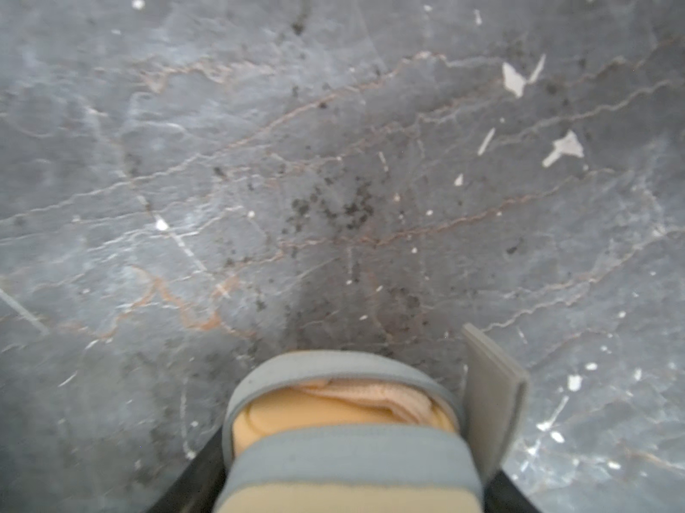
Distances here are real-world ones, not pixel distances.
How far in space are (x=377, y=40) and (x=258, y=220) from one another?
0.07 meters

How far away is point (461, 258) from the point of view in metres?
0.09

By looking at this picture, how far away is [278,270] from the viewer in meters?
0.10

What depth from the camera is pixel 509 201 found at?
0.09 metres

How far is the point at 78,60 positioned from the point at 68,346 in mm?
105

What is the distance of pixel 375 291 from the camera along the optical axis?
0.330ft

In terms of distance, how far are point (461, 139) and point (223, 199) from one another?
8.1 centimetres

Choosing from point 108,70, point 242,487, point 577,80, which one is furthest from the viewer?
point 108,70

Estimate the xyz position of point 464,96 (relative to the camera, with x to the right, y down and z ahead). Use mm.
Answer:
(37, -45, 86)

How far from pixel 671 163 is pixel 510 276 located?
0.05 meters

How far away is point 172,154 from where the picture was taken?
0.10 m

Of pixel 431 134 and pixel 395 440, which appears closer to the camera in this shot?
pixel 395 440

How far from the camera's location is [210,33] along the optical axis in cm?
9.4

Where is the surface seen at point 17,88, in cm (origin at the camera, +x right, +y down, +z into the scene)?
(-11.7, -5.7, 10.7)

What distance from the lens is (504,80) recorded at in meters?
0.08

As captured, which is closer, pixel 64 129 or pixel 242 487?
pixel 242 487

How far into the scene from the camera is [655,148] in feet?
0.26

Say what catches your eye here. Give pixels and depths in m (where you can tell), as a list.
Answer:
- beige umbrella (331, 411)
- floor (353, 177): 0.095 m
